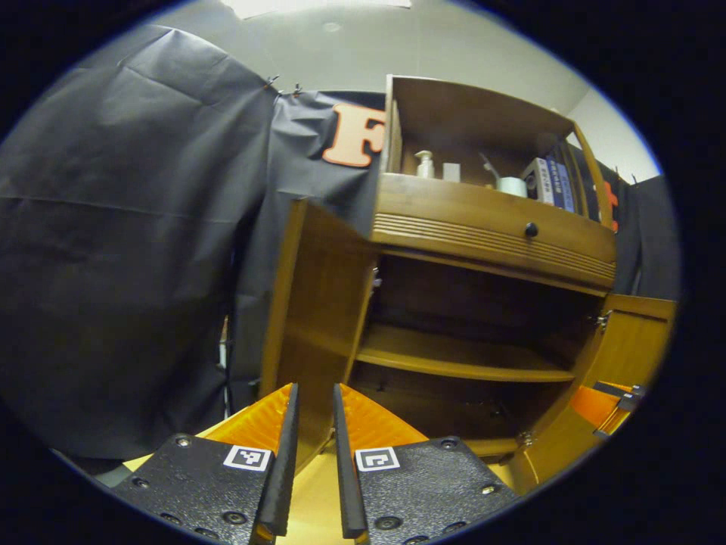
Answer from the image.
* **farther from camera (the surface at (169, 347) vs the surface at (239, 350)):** the surface at (239, 350)
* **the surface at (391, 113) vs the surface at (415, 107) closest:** the surface at (391, 113)
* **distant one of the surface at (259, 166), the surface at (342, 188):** the surface at (342, 188)
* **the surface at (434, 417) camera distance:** 24 inches
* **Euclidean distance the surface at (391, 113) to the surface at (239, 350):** 34 inches
